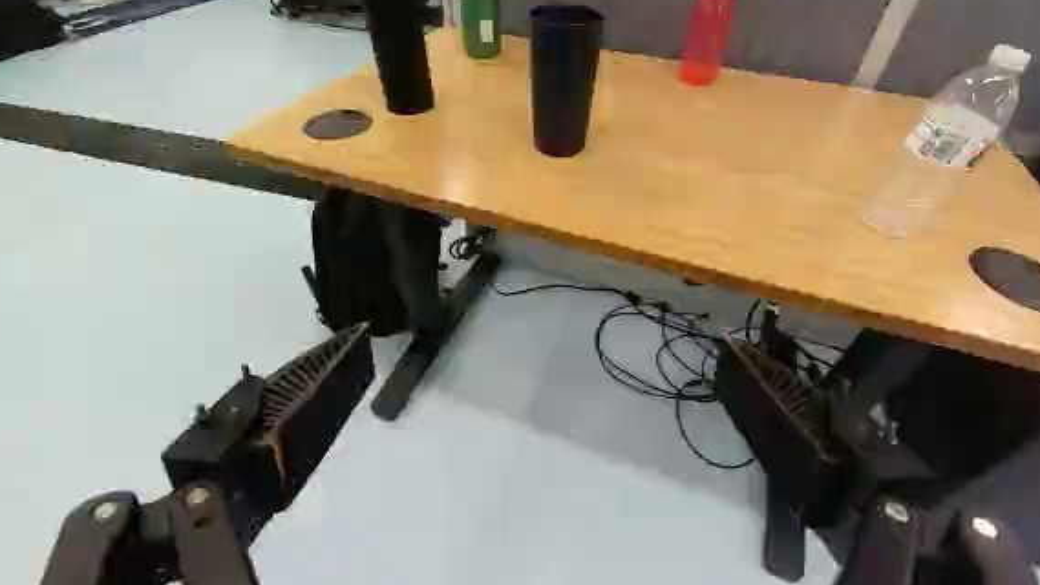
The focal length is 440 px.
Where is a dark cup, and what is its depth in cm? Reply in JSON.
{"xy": [565, 31], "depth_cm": 46.6}
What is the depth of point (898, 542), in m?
0.10
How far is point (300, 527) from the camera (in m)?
0.81
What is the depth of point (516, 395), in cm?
101.3
